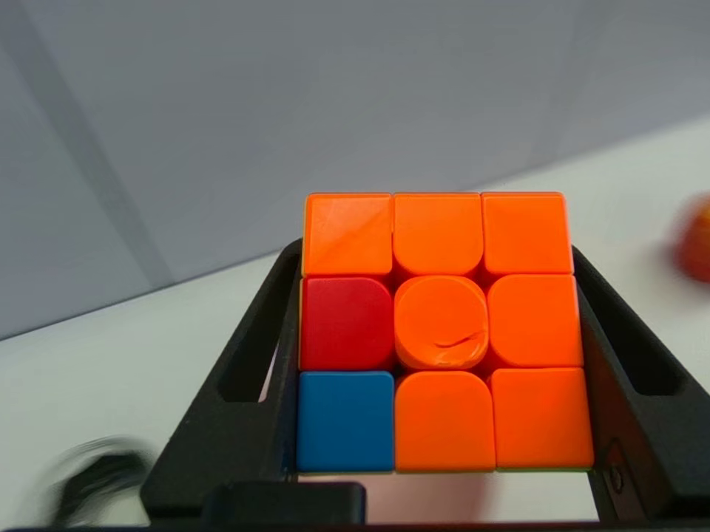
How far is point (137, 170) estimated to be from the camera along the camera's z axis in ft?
1.20

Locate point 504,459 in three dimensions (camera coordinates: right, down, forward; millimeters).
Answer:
(28, 37, 88)

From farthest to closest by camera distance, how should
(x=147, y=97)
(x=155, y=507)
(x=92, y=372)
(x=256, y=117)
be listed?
(x=92, y=372) > (x=256, y=117) > (x=147, y=97) > (x=155, y=507)

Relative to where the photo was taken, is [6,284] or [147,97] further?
[6,284]

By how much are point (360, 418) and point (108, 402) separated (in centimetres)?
35.9

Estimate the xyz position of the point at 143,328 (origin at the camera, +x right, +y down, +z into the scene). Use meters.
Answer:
(-0.181, 0.054, 0.428)

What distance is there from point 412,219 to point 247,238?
36.7cm

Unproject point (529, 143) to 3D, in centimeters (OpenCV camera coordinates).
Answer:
(19.0, -13.4, 50.7)

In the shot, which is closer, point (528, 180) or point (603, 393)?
point (603, 393)

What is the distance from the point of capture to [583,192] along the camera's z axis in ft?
1.69

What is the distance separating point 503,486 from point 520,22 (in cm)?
36.8

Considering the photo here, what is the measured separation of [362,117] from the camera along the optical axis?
0.41 meters

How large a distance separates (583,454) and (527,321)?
0.090 feet

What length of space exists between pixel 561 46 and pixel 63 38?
388 mm

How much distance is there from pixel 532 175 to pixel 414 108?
0.643 ft

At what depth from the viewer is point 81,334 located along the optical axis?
1.399 ft

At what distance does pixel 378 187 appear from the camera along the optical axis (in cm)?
47.4

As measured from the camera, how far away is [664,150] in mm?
555

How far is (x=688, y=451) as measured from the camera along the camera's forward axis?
6.7cm

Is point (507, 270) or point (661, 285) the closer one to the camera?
point (507, 270)

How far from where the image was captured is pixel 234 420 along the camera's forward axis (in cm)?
7.9

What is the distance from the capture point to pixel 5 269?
1.254 ft

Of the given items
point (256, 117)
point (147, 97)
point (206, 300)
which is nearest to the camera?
point (147, 97)
